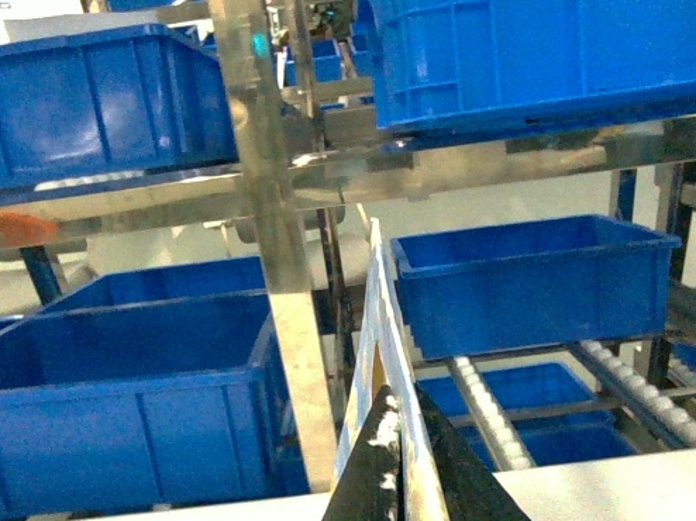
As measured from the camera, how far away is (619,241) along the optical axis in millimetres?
1103

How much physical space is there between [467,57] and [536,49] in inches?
2.01

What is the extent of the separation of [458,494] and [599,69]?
16.88 inches

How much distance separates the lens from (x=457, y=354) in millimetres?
996

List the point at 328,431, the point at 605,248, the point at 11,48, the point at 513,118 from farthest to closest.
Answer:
the point at 605,248
the point at 11,48
the point at 328,431
the point at 513,118

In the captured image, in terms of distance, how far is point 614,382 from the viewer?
877 millimetres

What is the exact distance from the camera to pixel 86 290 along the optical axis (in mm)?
1198

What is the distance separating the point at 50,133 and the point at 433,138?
0.517 metres

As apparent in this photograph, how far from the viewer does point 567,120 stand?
443 mm

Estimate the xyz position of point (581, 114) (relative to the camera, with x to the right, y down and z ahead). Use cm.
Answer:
(17.8, -11.2, 43.6)

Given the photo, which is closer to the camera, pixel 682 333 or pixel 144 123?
pixel 144 123

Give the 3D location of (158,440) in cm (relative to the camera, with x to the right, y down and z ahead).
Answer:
(-21.6, 20.6, 64.0)

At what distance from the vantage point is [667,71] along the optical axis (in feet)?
1.394

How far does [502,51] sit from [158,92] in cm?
46.0

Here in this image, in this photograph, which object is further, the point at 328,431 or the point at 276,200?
the point at 328,431

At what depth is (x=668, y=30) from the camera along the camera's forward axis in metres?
0.418

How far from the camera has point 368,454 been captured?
0.251 feet

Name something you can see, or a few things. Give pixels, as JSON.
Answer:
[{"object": "bag", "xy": [374, 303]}]
